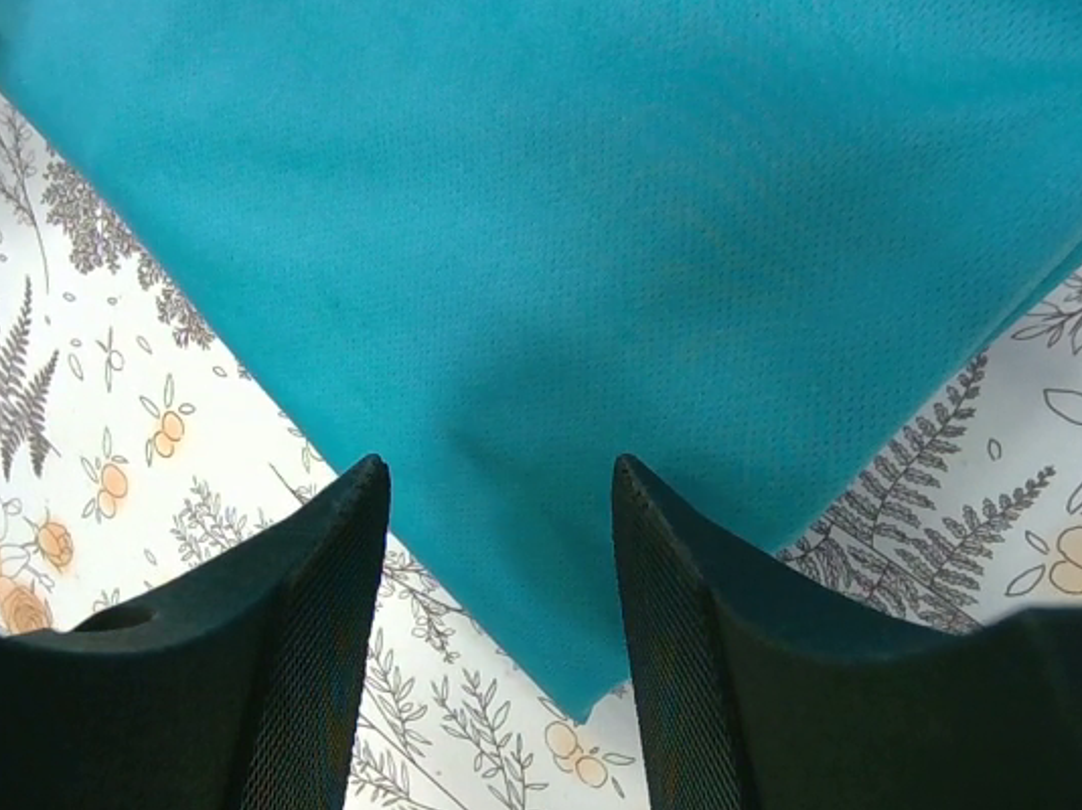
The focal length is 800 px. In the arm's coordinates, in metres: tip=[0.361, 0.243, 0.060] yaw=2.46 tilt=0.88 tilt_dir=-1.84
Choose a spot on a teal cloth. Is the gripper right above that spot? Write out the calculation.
Teal cloth: at (542, 173)
Where the gripper would land: (533, 456)
Offset right in the picture: about 0.003 m
Offset up in the picture: about 0.057 m
Picture right, in the arm's axes = (cos(yaw), sin(yaw)) = (cos(2.46), sin(2.46)) = (-0.777, 0.630)
Picture up, in the arm's axes = (-sin(yaw), cos(yaw)) = (-0.630, -0.777)
Move = offset right * picture right + offset up * picture up = 0.003 * (-0.777, 0.630) + 0.057 * (-0.630, -0.777) = (-0.038, -0.042) m
Goal = tip + move = (0.361, 0.243) + (-0.038, -0.042) = (0.323, 0.201) m
Distance to move = sqrt((-0.038)^2 + (-0.042)^2) = 0.057 m
Lined up (within 0.02 m)? 0.057 >= 0.02, so no
